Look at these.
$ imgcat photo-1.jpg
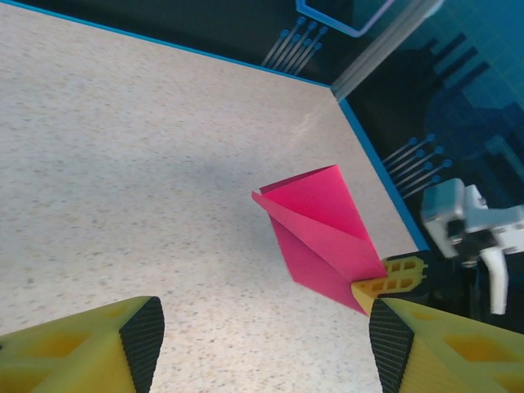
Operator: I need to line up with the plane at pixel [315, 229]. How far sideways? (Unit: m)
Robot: 0.040 m to the right
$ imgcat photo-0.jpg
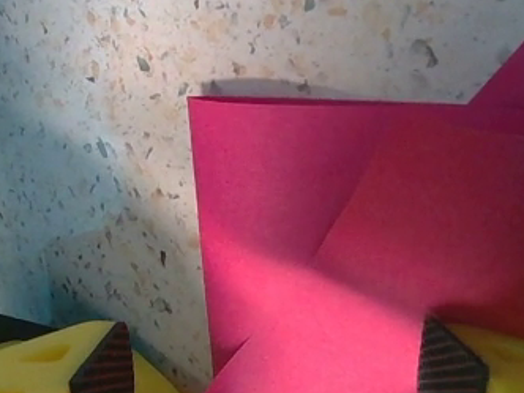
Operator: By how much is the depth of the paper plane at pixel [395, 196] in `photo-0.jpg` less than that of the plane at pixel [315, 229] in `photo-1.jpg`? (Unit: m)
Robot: 0.172 m
